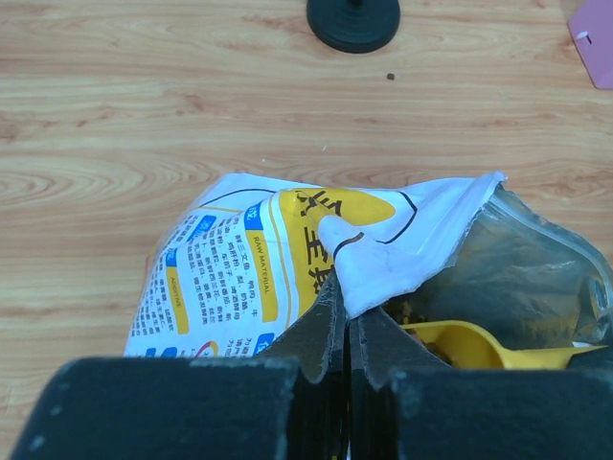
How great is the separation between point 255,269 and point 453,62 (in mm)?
416

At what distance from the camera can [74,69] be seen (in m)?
0.465

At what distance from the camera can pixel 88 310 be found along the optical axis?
0.396 metres

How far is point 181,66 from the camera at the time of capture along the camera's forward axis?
1.532ft

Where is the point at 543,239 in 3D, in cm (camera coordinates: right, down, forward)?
(10.6, 0.4, 17.5)

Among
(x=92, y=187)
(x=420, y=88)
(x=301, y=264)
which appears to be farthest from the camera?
(x=420, y=88)

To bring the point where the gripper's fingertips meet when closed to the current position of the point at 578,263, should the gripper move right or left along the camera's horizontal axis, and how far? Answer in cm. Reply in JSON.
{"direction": "right", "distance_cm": 10.9}

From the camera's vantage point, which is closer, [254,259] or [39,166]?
[254,259]

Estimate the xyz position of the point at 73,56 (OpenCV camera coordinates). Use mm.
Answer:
(-247, -185, 469)

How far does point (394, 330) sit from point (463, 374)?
65 millimetres

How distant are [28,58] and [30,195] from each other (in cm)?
15.4

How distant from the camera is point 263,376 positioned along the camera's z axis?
3.5cm

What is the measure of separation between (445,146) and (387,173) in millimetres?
75

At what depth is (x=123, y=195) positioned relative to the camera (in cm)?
42.7

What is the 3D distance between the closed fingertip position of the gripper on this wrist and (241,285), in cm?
4.9

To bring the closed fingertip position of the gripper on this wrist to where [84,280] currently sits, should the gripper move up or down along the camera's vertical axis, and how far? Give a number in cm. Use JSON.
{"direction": "down", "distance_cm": 2.8}

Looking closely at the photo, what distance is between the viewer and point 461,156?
0.440 m

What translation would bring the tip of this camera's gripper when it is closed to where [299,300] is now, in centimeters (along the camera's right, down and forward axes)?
(-1.7, 0.8, 1.3)

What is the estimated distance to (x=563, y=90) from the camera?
0.464 metres

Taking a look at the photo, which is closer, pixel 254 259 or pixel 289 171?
pixel 254 259

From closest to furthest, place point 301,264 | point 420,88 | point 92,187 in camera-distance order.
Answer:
point 301,264, point 92,187, point 420,88

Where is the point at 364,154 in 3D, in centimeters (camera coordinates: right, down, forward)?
(6.3, -8.0, 43.9)

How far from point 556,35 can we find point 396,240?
503 mm

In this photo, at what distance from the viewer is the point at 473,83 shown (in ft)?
1.525

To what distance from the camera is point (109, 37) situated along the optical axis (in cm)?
47.6

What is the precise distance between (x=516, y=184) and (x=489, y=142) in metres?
0.056

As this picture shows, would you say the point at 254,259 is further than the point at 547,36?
No
